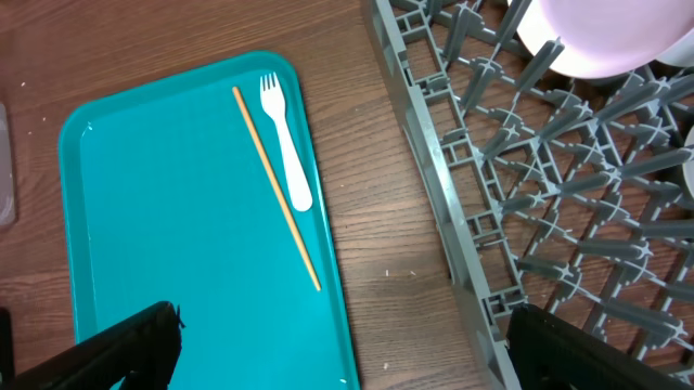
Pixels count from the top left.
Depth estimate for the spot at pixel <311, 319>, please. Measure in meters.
Somewhere near 0.355 m.

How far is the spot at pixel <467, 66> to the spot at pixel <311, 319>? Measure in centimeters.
About 30.0 cm apart.

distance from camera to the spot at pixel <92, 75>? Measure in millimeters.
440 mm.

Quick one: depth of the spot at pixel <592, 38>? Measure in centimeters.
Estimated at 26.6 cm.

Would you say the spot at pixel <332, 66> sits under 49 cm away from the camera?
yes

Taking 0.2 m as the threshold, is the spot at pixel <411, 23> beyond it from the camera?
yes

